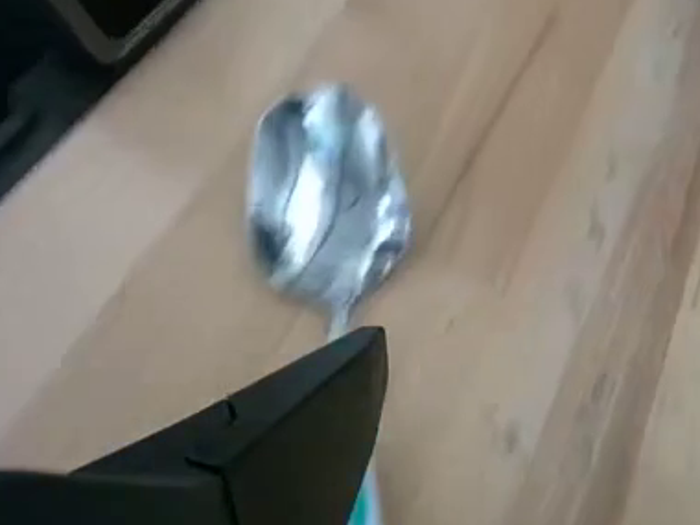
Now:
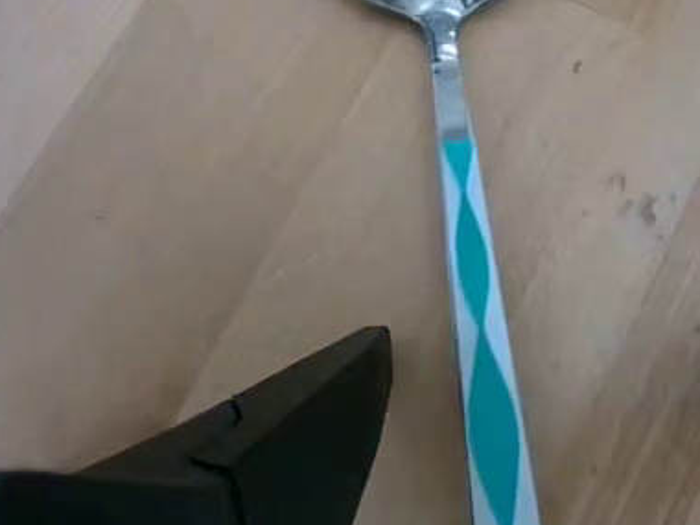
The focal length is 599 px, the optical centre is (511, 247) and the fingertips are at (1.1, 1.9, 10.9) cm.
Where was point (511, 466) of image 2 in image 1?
out of view
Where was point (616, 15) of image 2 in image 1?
[481, 280]
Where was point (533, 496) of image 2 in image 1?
out of view
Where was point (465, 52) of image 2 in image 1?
[359, 318]
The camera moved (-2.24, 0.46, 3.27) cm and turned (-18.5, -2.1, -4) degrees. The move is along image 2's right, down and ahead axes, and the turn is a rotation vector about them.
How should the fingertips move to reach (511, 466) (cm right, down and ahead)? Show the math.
Match in image 1: out of view, so can't triangulate
Depth ≈ 9.7 cm
Right of the camera = (x - centre x) · depth / focal length = (511 - 511) · 9.7 / 599 = 0.0 cm
Down from the camera = (y - centre y) · depth / focal length = (466 - 247) · 9.7 / 599 = 3.5 cm
From the fingertips = (right, down, depth) - fingertips = (0.0, 3.5, 9.7) - (1.1, 1.9, 10.9) = (-1.1, 1.6, -1.2) cm
Would closing now pinch that exact spot? maybe
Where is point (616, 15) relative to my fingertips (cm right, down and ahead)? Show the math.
Match in image 1: (481, 280)
Lens distortion: small
With the camera's turn undone = (481, 280) rotated by (18.5, 2.1, 4) degrees = (507, 81)
Shift in x = 507 - 616 = -109 px
Pixels from centre = 507 - 511 = -4 px
Depth = (focal length · move right - pixels from centre · move ahead) / shift = (599 · (-2.24) - (-4) · 3.27) / (-109) = (-1341.76 - (-13.08)) / (-109) = -1328.68 / (-109) = 12.2 cm
Right of the camera = (x - centre x) · depth / focal length = (616 - 511) · 12.2 / 599 = 2.1 cm
Down from the camera = (y - centre y) · depth / focal length = (15 - 247) · 12.2 / 599 = -4.7 cm
From the fingertips = (right, down, depth) - fingertips = (2.1, -4.7, 12.2) - (1.1, 1.9, 10.9) = (1.0, -6.6, 1.3) cm
Would closing now pinch that exact spot? no
